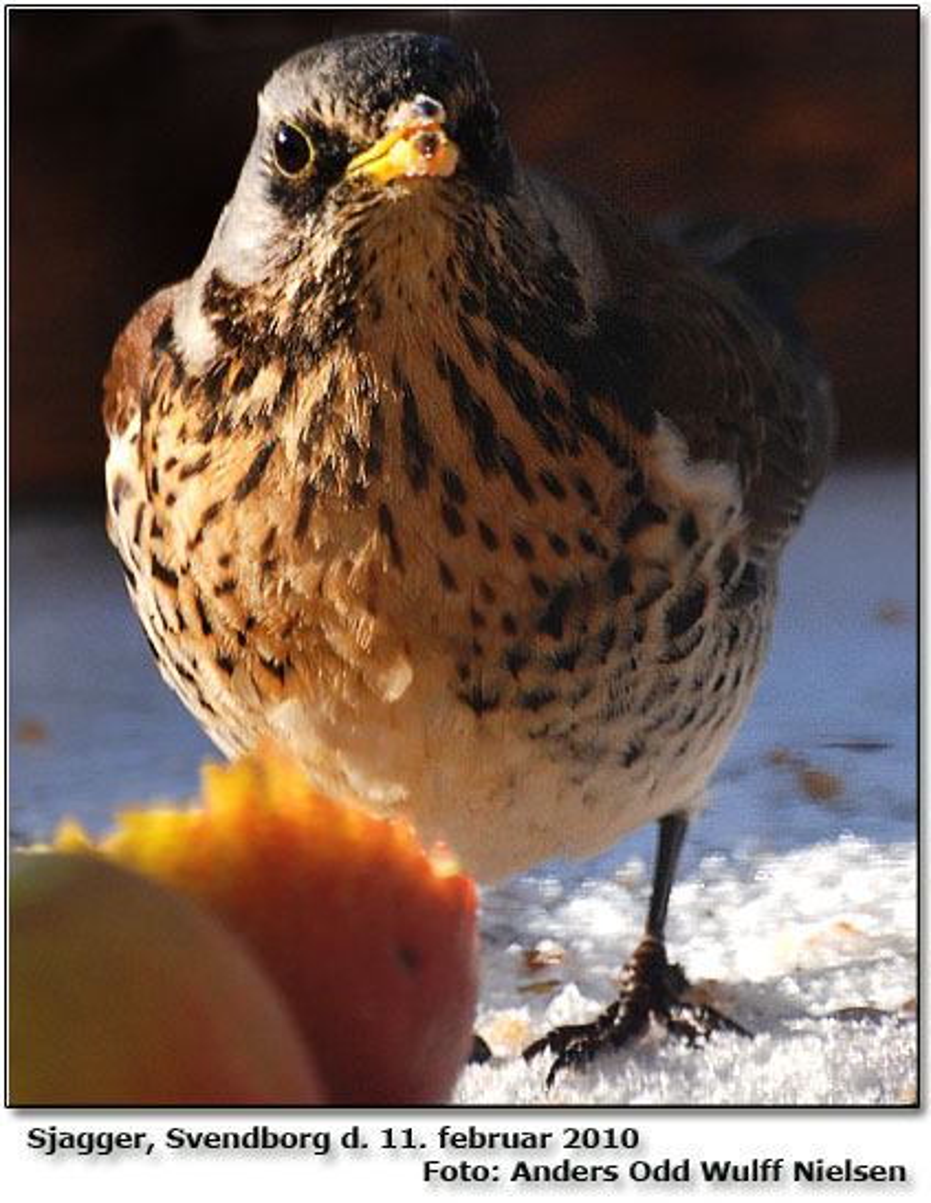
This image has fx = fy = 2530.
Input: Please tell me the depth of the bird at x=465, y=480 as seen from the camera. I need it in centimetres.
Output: Roughly 41.0 cm.
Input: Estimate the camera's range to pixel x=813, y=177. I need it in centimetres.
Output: Roughly 49.1 cm.
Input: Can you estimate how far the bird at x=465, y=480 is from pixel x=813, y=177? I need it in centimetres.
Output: Roughly 12.3 cm.
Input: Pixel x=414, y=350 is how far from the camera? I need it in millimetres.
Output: Roughly 402 mm.
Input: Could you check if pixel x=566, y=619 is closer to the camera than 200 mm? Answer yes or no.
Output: No.
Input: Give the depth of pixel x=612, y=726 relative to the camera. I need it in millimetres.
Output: Roughly 435 mm.
